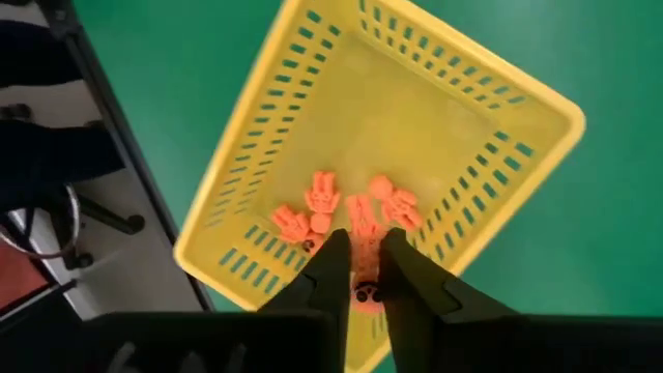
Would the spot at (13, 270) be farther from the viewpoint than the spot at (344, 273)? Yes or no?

yes

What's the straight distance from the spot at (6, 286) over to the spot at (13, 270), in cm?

5.7

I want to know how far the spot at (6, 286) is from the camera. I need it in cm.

122.6

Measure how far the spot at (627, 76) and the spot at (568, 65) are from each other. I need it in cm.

2.4

